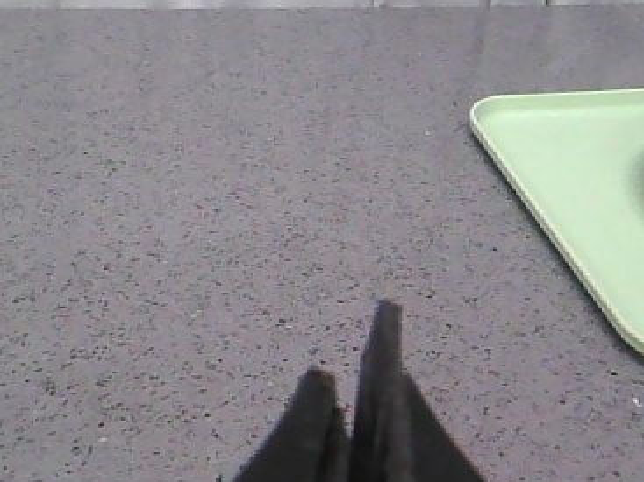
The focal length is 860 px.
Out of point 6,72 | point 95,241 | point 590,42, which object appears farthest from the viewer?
point 590,42

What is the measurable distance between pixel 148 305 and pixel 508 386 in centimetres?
17.0

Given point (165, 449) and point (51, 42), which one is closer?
point (165, 449)

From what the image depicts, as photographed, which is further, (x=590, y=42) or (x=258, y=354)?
(x=590, y=42)

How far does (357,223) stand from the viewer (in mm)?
474

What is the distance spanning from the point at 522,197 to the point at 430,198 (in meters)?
0.052

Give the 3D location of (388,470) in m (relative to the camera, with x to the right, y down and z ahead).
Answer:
(0.007, 0.025, 0.094)

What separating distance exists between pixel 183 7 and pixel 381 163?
0.963ft

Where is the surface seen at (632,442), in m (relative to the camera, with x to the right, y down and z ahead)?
(0.128, 0.083, 0.349)

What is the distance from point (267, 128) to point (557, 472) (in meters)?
0.306

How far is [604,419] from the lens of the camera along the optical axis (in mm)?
359

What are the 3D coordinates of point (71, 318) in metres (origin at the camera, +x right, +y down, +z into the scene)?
(-0.114, 0.035, 0.400)

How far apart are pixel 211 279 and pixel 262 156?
126 millimetres

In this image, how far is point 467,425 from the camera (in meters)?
0.354

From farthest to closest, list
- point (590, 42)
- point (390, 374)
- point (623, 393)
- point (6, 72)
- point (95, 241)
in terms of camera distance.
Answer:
point (590, 42)
point (6, 72)
point (95, 241)
point (623, 393)
point (390, 374)

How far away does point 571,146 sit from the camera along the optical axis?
1.812 feet

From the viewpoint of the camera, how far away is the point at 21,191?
48.4 cm

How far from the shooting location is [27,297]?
1.350ft

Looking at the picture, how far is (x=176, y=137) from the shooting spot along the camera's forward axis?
21.46 inches

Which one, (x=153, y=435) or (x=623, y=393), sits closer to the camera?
(x=153, y=435)

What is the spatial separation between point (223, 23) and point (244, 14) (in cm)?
2.6

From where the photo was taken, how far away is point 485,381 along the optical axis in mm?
375

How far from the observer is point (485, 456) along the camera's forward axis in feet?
1.118
